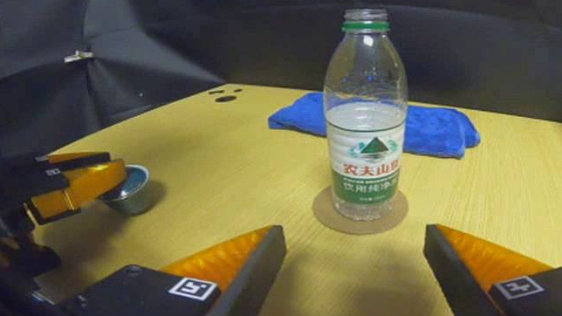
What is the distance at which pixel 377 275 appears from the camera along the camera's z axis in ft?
0.653

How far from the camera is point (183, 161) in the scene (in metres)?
0.431

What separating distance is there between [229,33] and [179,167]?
1.436 ft

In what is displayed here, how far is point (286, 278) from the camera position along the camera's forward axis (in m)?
0.214

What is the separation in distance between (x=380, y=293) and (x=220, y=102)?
0.616m

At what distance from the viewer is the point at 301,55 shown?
625mm

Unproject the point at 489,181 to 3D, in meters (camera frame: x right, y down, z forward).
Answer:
(0.252, 0.040, 0.272)

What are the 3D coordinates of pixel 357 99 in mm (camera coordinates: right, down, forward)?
(52, -46, 181)

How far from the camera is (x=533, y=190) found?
9.15 inches

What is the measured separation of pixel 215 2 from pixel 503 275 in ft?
2.450

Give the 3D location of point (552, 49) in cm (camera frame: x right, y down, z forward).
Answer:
(49.4, -22.7, 29.1)

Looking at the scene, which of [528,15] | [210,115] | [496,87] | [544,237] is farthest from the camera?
[210,115]

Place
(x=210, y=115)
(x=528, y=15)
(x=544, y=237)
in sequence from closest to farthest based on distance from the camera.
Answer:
(x=544, y=237)
(x=528, y=15)
(x=210, y=115)

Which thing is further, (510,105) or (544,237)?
(510,105)

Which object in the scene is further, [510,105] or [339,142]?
[510,105]

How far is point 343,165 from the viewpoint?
222 millimetres

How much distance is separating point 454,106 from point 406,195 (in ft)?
1.223

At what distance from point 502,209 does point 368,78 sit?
22.4 cm

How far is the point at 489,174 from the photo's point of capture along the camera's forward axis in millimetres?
285

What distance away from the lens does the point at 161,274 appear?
0.090 m

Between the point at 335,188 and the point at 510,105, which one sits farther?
the point at 510,105

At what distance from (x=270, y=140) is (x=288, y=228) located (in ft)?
0.738

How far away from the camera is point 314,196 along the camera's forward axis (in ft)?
1.017
